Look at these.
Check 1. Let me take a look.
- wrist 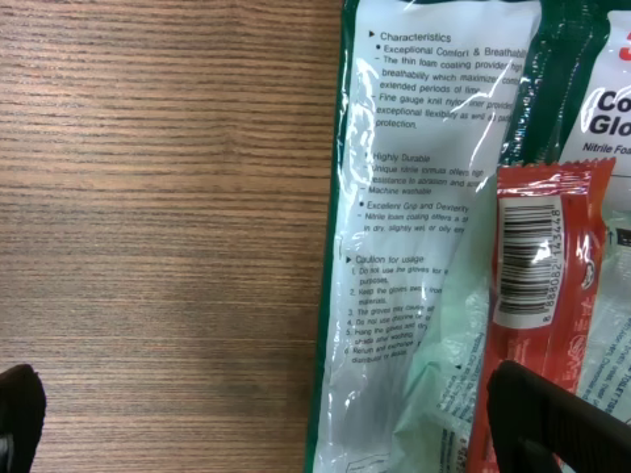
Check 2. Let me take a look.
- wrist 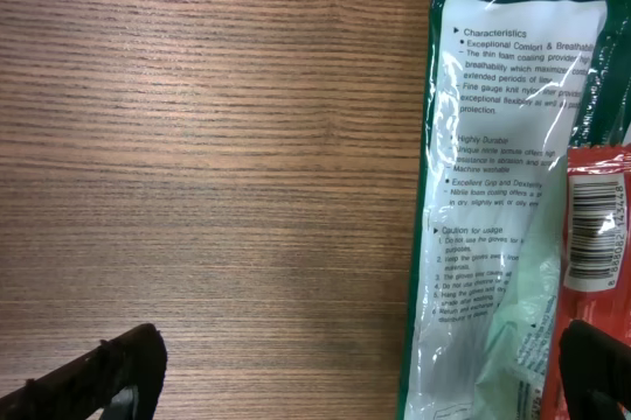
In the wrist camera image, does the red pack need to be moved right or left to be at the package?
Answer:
left
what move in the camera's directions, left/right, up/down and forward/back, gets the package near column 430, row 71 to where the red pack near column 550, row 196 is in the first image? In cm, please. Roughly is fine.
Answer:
right 2, then down 4, then back 3
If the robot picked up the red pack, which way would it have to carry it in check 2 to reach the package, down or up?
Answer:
up
